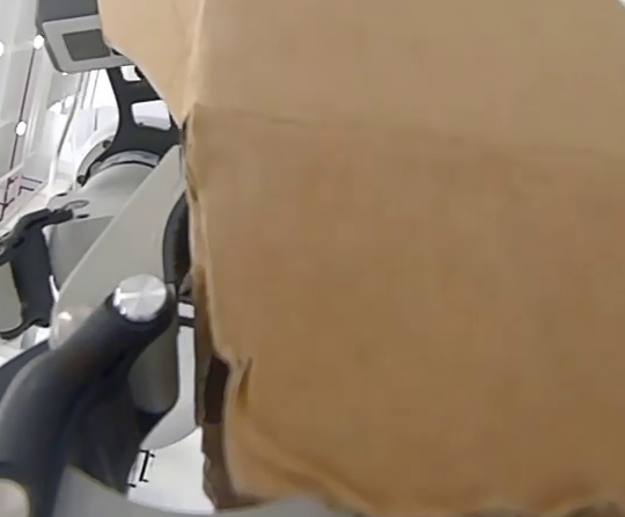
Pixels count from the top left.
Q1. When you look at this photo, can you tell me which of the two, the spot at pixel (14, 73) or the spot at pixel (387, 414), is positioned farther away from the camera that took it?
A1. The spot at pixel (14, 73).

Q2. How far off is the spot at pixel (147, 283) from whoever took this picture? A rough figure will do.
A2. 0.09 m.

Q3. Can you tell how far the spot at pixel (26, 244) is from the camera? A rough figure will do.
A3. 0.20 m.

Q4. Work out how far the spot at pixel (387, 414) is from the spot at pixel (14, 73). A rough figure will do.
A4. 7.82 m.

